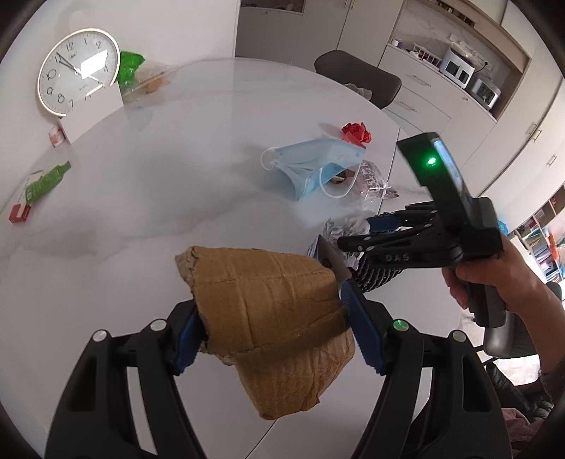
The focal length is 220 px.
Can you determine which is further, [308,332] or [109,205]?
[109,205]

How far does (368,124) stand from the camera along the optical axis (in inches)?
20.26

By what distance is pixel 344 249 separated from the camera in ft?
0.763

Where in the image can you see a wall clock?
(76, 72)

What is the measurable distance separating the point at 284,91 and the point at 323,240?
50.0 centimetres

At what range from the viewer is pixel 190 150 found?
0.356m

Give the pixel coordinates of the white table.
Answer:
[141,219]

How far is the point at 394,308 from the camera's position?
26.6 centimetres

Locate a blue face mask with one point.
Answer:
(314,165)

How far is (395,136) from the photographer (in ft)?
1.699

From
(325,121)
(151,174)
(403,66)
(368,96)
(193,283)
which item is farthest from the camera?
(403,66)

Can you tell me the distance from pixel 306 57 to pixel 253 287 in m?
2.259

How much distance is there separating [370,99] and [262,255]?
1023 mm

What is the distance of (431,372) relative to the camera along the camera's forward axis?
0.216m

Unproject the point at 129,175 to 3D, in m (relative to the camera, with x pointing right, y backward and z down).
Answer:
(-0.262, -0.309, -0.096)

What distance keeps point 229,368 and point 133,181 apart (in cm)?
32.2

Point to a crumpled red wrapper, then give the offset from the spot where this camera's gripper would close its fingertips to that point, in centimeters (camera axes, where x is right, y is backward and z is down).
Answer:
(357, 132), offset (17.0, -28.6, -24.6)

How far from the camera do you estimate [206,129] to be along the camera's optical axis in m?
0.393

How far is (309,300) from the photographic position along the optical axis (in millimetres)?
102

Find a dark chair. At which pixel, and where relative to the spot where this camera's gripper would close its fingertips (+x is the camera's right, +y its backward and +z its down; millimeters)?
(360, 76), offset (389, -663, -769)

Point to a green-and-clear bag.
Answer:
(141, 73)

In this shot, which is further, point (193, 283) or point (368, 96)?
point (368, 96)

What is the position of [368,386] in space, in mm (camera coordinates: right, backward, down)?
(115, -207, 200)
